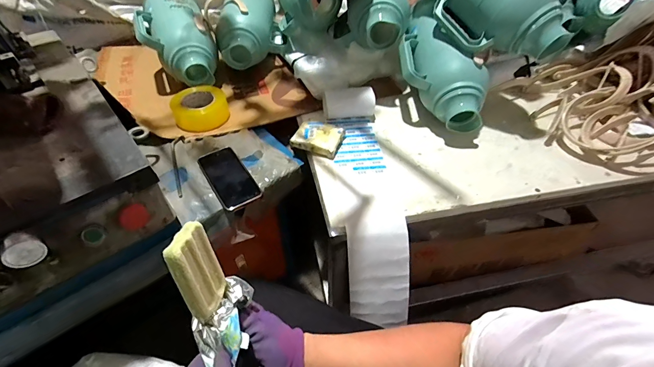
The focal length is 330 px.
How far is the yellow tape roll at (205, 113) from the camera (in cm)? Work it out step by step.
Endpoints: (170, 107), (229, 107)
True span ≈ 14.6 cm
Span in the image = 229 − 170 = 59 px
Distance from the camera = focal length × true span / span in the image = 330 × 14.6 / 59 = 81.7 cm
